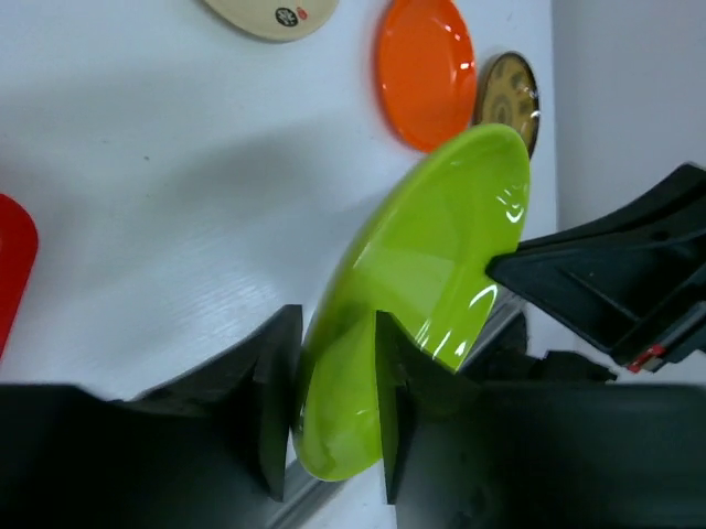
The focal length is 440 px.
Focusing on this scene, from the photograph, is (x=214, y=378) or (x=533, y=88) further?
(x=533, y=88)

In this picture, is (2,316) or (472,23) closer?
(2,316)

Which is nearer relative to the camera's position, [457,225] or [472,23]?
[457,225]

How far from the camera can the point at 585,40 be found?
0.620 metres

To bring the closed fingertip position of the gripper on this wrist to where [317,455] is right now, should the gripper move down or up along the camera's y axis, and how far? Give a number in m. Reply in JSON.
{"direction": "down", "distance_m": 0.046}

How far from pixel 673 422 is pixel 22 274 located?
0.204 m

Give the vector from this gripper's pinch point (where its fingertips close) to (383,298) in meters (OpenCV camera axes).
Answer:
(0.018, -0.005, 0.015)

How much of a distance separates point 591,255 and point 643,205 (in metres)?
0.045

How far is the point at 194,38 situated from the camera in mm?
273

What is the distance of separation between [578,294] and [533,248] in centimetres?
3.7

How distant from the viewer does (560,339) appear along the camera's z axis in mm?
802

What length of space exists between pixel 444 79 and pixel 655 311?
32.8 cm

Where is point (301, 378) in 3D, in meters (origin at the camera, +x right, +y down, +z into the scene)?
(-0.014, 0.031, 0.122)

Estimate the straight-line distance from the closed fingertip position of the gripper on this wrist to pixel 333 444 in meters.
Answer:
0.047

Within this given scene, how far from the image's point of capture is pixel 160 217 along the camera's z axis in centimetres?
27.5

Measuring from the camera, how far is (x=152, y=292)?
27.8 cm

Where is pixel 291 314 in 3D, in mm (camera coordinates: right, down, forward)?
(-18, 14, 131)

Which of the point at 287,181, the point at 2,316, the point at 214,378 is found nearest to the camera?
the point at 214,378

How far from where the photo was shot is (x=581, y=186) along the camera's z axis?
2.330ft

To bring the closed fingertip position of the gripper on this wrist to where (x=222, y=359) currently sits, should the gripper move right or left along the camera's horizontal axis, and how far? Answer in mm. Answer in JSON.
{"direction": "left", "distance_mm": 23}

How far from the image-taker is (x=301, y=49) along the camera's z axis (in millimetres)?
330

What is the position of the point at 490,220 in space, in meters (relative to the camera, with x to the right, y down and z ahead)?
(0.065, -0.023, 0.205)

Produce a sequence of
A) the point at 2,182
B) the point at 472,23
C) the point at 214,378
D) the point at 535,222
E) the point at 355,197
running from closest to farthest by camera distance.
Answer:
the point at 214,378 < the point at 2,182 < the point at 355,197 < the point at 472,23 < the point at 535,222

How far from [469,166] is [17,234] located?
17.7 cm

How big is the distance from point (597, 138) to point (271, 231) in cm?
57.6

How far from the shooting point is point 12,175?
0.220 meters

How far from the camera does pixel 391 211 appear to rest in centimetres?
12.2
